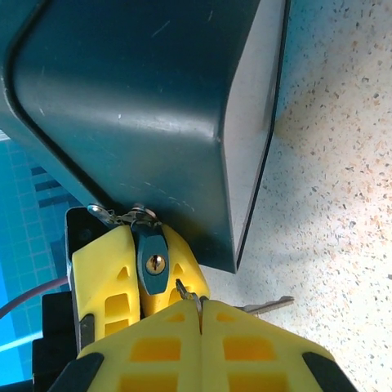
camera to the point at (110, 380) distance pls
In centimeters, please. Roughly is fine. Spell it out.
Six centimetres.

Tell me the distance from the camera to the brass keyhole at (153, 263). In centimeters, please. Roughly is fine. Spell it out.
Thirteen centimetres.

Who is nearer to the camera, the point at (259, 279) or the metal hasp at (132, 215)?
The metal hasp at (132, 215).

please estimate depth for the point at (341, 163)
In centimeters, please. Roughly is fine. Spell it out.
Twenty centimetres.

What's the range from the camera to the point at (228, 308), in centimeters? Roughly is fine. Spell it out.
Eight centimetres.

